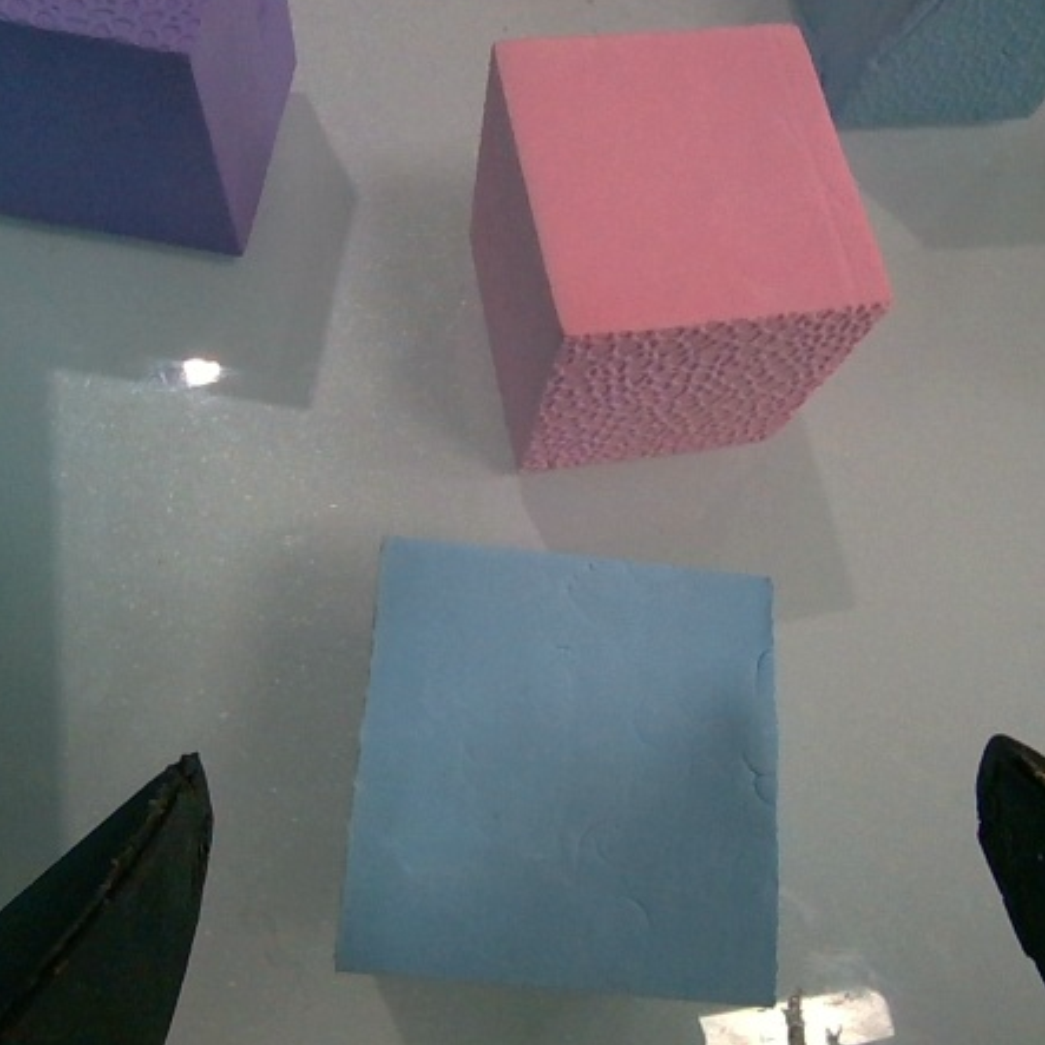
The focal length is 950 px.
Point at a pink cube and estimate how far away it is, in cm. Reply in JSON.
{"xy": [673, 232], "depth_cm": 15.6}
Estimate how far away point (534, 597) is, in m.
0.14
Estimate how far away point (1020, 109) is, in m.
0.25
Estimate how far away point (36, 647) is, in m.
0.19
